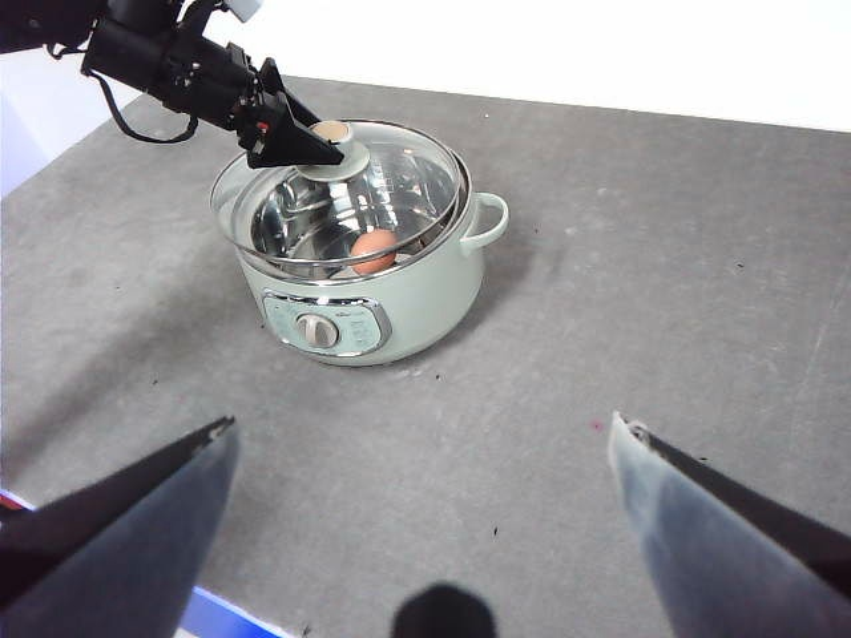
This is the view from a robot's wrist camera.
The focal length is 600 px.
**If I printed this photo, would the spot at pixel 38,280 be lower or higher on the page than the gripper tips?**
The spot at pixel 38,280 is higher in the photo.

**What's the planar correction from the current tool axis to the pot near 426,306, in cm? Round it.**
It's 1 cm to the left and 11 cm down.

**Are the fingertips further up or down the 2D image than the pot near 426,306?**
In the 2D image, the fingertips appear further down.

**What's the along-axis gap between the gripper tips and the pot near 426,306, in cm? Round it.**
It's 39 cm.

